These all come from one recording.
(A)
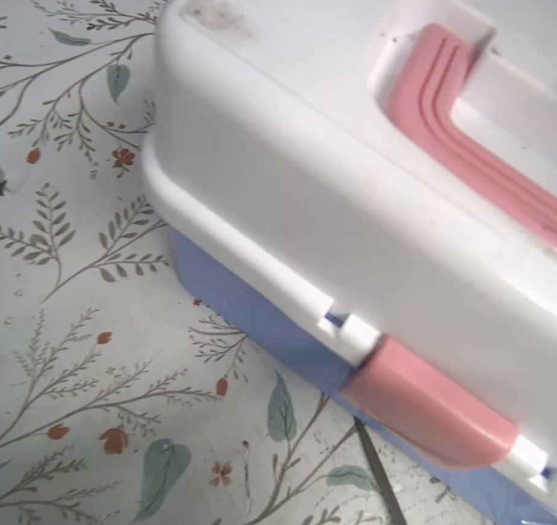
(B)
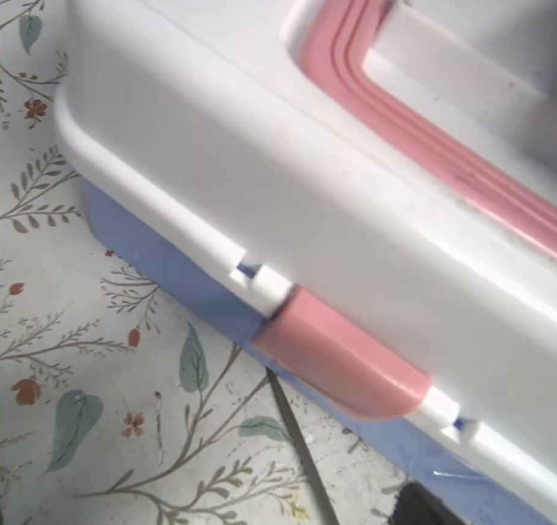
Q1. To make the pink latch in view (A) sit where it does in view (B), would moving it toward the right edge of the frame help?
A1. no

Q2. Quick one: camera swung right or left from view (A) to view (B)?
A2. right

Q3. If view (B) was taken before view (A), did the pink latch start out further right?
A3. no

